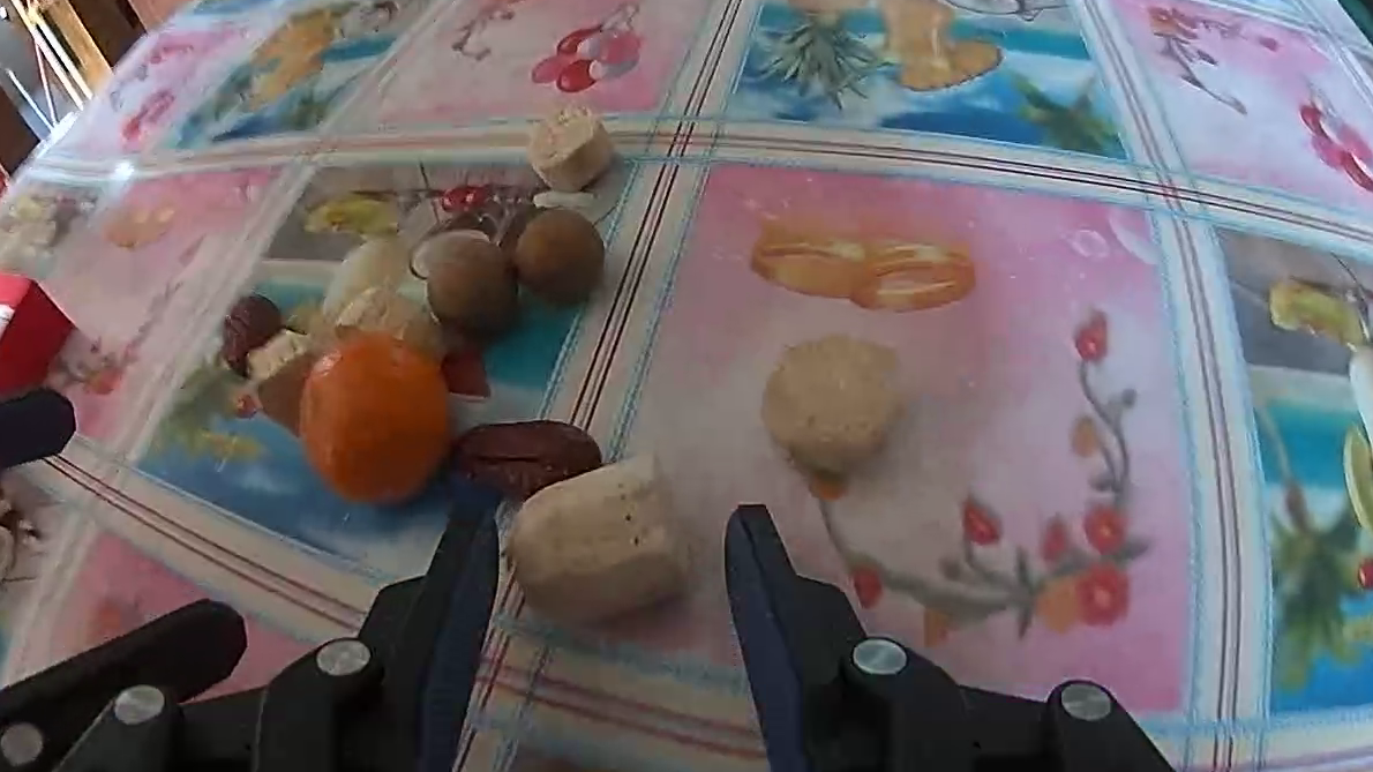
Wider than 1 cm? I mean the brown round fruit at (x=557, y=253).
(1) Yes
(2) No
(1) Yes
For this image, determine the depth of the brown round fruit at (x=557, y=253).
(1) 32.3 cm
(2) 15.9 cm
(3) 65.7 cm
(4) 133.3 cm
(2) 15.9 cm
